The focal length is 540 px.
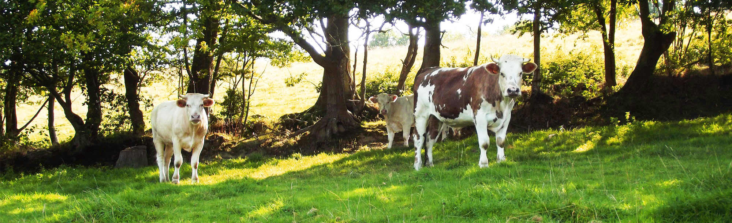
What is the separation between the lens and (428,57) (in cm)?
1617

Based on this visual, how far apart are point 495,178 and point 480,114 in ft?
6.51

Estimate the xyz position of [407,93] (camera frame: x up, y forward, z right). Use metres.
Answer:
(0.67, 20.09, 1.52)

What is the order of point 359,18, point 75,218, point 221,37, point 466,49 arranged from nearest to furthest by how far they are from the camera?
point 75,218 < point 359,18 < point 221,37 < point 466,49

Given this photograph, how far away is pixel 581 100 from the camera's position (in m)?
16.8

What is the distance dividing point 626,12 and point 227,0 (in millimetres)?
13923

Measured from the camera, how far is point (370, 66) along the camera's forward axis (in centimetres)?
3547

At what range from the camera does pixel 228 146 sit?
1678cm

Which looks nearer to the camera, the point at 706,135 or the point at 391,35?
the point at 706,135

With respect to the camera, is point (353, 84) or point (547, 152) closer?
point (547, 152)

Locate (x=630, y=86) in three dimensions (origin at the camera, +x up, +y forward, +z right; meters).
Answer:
(0.74, 16.33, 7.95)

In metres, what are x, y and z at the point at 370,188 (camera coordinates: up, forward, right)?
(-1.10, 7.77, 0.06)

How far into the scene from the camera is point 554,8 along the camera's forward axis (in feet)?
50.4

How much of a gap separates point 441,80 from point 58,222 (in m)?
7.09

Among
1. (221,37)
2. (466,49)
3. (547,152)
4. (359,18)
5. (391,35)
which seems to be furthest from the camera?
(391,35)

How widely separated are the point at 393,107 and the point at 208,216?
977 centimetres

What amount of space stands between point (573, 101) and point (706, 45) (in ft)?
16.8

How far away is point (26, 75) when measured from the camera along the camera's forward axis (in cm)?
1602

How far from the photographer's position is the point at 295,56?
60.0 feet

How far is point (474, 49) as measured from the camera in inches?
1422

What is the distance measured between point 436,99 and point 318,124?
712cm

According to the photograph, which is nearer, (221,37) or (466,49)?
(221,37)

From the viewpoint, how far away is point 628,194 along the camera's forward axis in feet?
19.8
